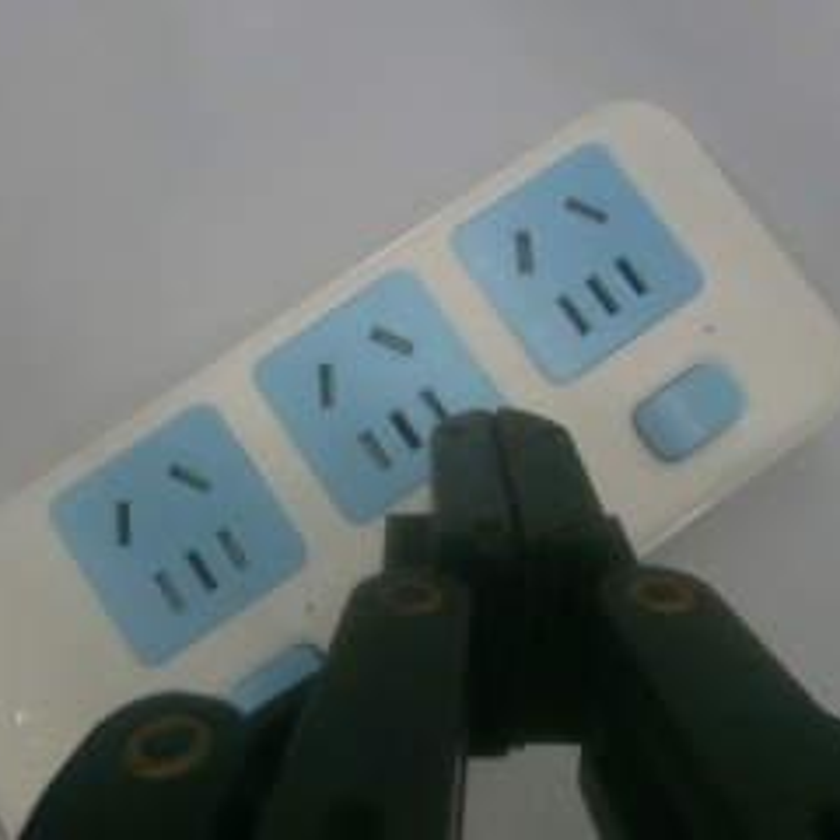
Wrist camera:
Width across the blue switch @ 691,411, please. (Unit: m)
0.011
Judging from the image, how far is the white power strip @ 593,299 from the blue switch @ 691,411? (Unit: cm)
2.6
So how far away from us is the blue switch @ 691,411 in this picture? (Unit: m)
0.130
